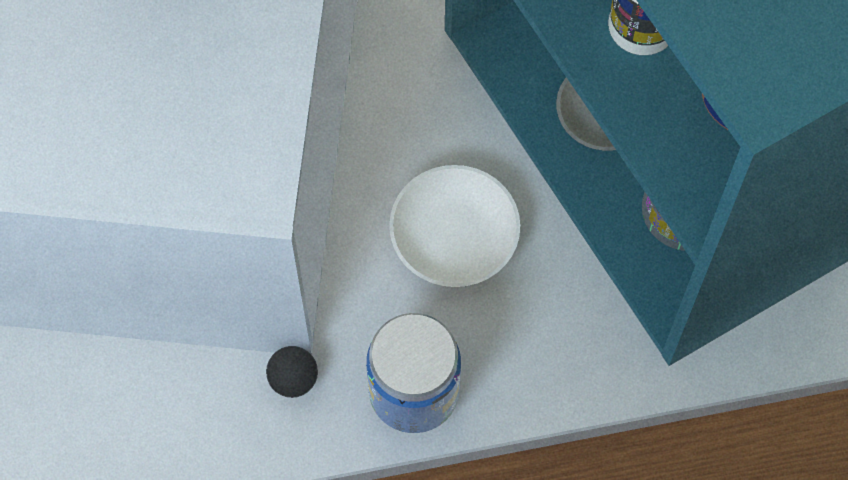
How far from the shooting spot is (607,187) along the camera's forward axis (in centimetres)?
156.0

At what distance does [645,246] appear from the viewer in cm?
154.2

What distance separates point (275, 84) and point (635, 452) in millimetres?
940

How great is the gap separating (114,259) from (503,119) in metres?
0.39

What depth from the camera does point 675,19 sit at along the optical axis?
116.2 cm

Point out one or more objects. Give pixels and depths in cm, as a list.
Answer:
- jar (413,373): 141.6 cm

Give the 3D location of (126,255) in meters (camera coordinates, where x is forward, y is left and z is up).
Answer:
(1.345, 0.206, -0.011)

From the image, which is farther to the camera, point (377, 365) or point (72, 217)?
point (377, 365)

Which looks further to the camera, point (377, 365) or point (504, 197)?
point (504, 197)

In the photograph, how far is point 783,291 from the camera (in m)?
1.51

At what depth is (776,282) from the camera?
1.47m

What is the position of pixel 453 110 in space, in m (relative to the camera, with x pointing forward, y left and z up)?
(1.596, -0.024, 0.106)

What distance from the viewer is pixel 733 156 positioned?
4.429 ft

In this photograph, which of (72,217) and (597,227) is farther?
(597,227)

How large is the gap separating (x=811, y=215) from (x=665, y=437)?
831 mm

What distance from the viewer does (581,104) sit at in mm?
1582

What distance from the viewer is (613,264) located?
153.7 cm

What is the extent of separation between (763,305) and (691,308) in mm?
147
